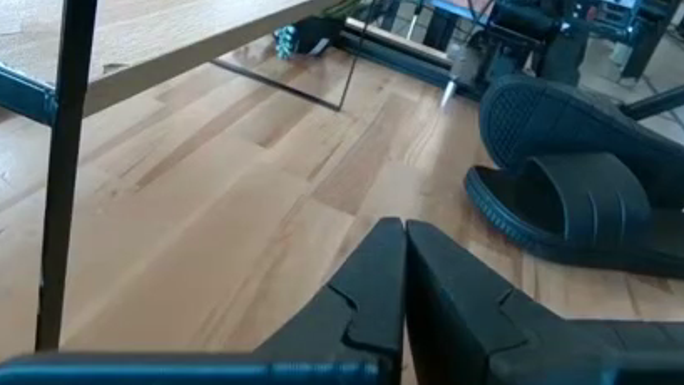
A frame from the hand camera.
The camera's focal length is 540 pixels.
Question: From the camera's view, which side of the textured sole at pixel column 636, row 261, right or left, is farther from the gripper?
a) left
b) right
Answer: b)

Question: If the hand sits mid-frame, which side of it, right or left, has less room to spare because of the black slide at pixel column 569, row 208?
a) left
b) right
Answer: b)

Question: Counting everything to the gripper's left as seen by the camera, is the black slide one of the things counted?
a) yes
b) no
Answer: b)

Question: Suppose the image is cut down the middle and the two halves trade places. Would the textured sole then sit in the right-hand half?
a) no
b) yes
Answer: a)

